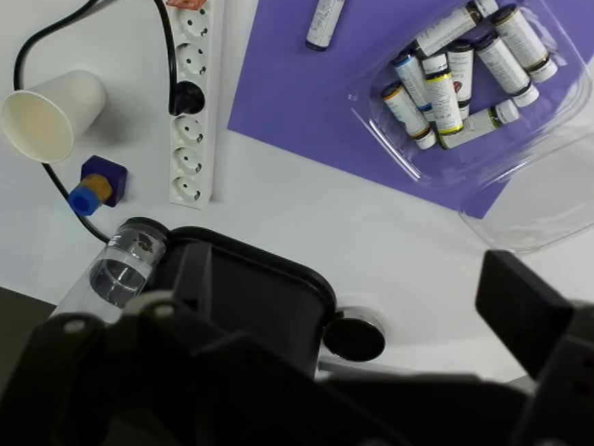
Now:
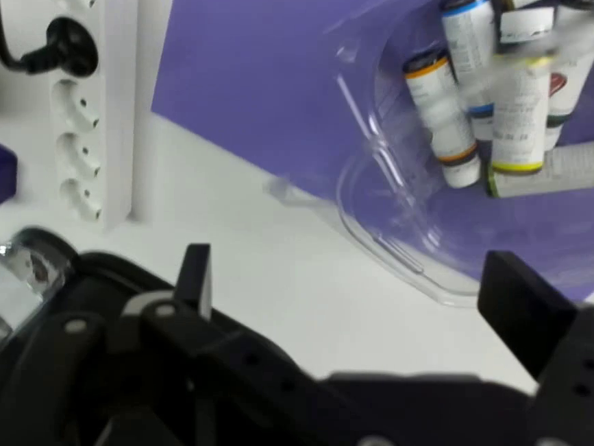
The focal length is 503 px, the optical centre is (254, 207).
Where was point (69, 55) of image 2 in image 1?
[191, 102]
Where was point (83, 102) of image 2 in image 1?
[186, 128]
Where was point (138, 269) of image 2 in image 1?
[213, 233]
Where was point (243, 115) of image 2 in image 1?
[288, 126]
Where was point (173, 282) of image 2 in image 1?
[241, 243]
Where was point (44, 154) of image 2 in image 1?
[150, 167]
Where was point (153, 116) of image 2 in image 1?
[229, 132]
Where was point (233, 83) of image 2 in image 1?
[281, 108]
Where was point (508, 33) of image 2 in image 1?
[427, 69]
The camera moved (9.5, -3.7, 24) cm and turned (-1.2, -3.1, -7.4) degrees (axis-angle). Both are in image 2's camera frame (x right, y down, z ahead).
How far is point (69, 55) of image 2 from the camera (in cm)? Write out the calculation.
Same point in image 1: (191, 102)
Lens distortion: small
Without the rotation = (191, 102) rotated by (1.2, 3.1, 7.4) degrees = (233, 86)
Parallax in x = 233 − 69 = 164 px
Pixels from centre = 233 − 254 = -21 px
Depth = (focal length × move right − pixels from centre × move ahead) / parallax = (503 × 9.5 − (-21) × 24) / 164 = (4778.5 − (-504)) / 164 = 5282.5 / 164 = 32.2 cm
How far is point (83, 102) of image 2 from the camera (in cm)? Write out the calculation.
Same point in image 1: (186, 128)
Lens distortion: small
Without the rotation = (186, 128) rotated by (1.2, 3.1, 7.4) degrees = (225, 111)
Parallax in x = 225 − 83 = 142 px
Pixels from centre = 225 − 254 = -29 px
Depth = (focal length × move right − pixels from centre × move ahead) / parallax = (503 × 9.5 − (-29) × 24) / 142 = (4778.5 − (-696)) / 142 = 5474.5 / 142 = 38.6 cm
